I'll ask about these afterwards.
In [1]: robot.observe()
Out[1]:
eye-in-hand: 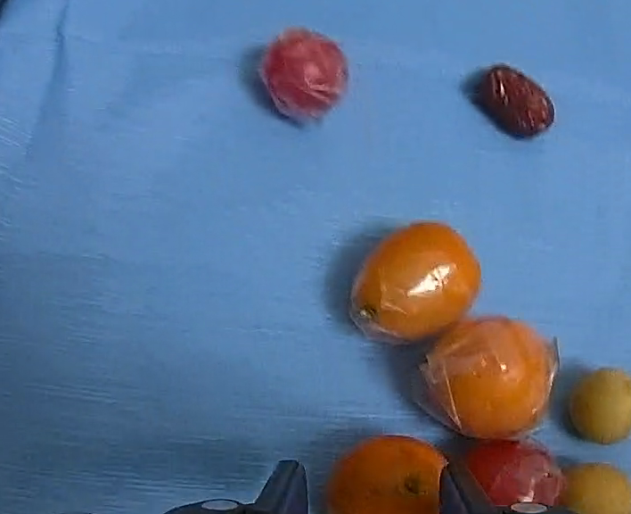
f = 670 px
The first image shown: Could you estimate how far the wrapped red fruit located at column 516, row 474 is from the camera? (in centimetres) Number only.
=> 18.4
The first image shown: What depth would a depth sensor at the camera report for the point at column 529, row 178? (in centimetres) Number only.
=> 25.6
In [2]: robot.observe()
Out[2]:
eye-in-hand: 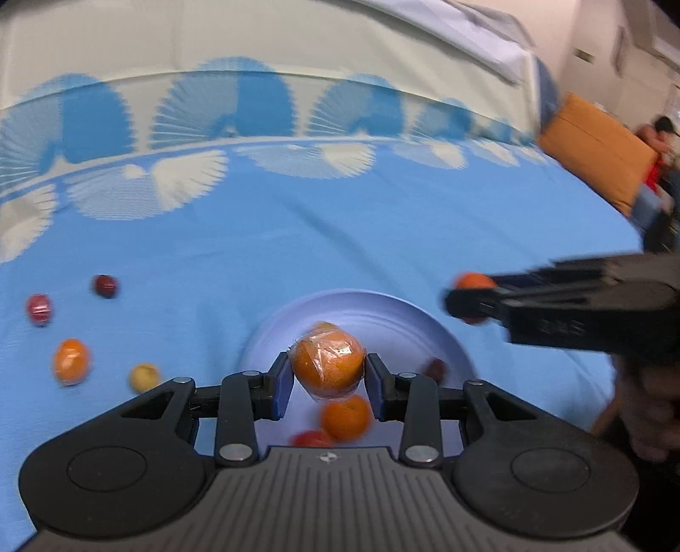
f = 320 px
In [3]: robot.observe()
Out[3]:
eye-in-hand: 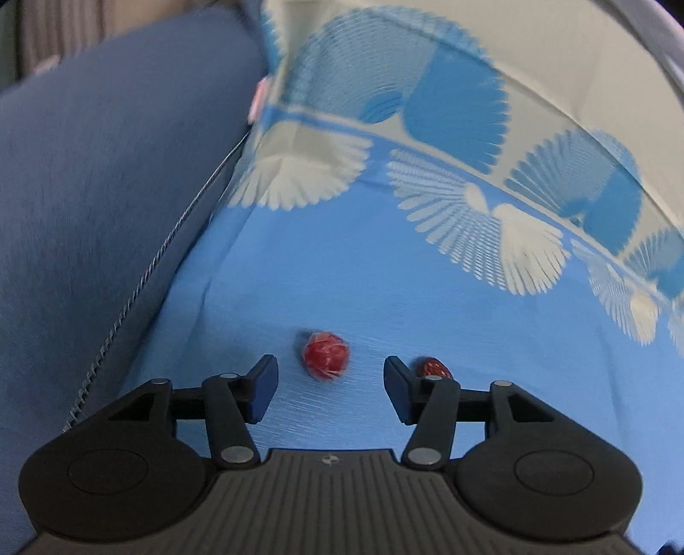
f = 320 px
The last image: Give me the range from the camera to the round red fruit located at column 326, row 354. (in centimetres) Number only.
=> 20.5
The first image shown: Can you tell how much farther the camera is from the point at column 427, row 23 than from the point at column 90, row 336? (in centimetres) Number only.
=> 7.9
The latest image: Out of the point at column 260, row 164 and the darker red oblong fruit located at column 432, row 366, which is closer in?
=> darker red oblong fruit located at column 432, row 366
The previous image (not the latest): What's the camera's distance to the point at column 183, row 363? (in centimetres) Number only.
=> 24.9
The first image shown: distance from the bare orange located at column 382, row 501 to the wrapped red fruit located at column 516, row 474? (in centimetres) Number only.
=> 4.7
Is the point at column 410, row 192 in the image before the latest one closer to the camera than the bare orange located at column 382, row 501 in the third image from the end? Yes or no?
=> No.
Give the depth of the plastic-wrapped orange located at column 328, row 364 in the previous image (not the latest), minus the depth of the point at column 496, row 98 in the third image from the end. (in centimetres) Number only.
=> -12.1
